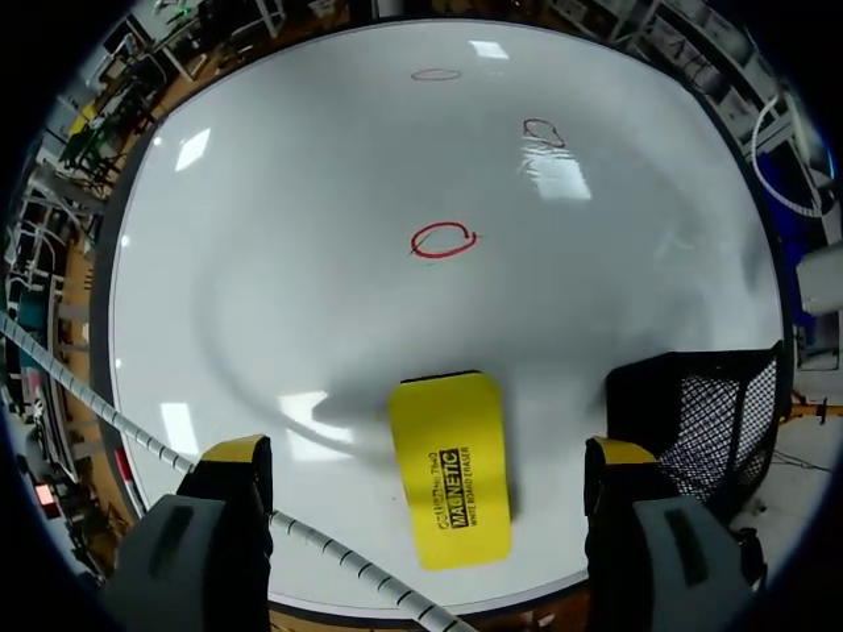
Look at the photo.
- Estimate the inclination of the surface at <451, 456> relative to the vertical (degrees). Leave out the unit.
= 89
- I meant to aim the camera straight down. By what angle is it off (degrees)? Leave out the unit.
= 7
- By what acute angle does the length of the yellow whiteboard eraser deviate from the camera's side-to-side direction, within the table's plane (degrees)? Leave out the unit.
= 82
